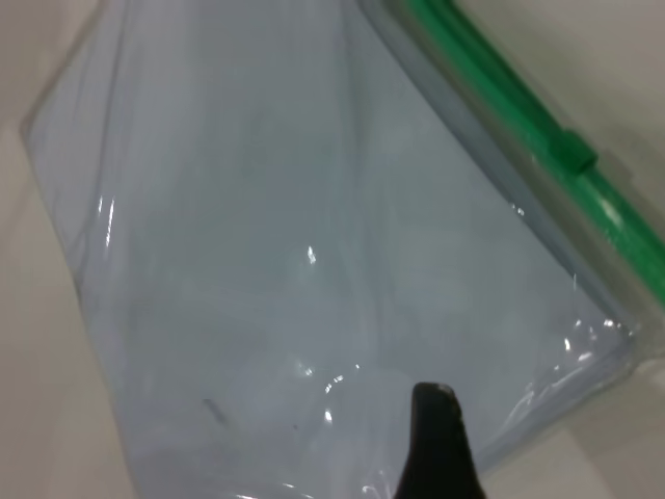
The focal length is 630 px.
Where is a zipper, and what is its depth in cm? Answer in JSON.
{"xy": [487, 82], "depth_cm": 20.2}
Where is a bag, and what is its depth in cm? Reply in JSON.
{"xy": [311, 259], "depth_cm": 23.9}
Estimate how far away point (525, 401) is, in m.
0.185
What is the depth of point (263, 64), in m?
0.264
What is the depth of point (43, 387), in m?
0.348
